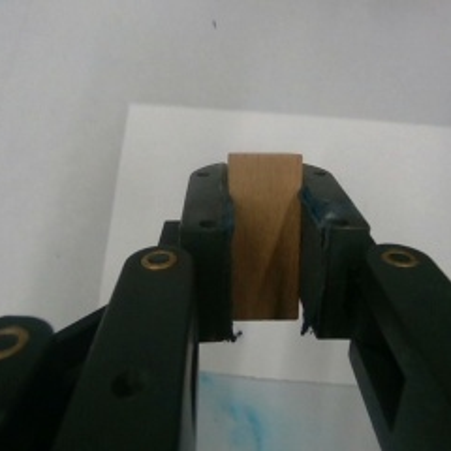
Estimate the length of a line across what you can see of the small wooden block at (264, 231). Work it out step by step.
Physical span ≈ 4.0 cm
Edge pixels: (264, 155), (264, 318)
Apparent span = 318 - 155 = 163 px
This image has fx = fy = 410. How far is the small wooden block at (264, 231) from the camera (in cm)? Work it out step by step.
Distance = focal length × physical span / apparent span = 410 × 4.0 / 163 = 10.1 cm
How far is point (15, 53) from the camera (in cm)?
18.0
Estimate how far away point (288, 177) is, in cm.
9.3
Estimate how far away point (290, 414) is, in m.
0.147
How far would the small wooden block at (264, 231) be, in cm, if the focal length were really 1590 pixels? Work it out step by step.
Distance = focal length × physical span / apparent span = 1590 × 4.0 / 163 = 39.0 cm
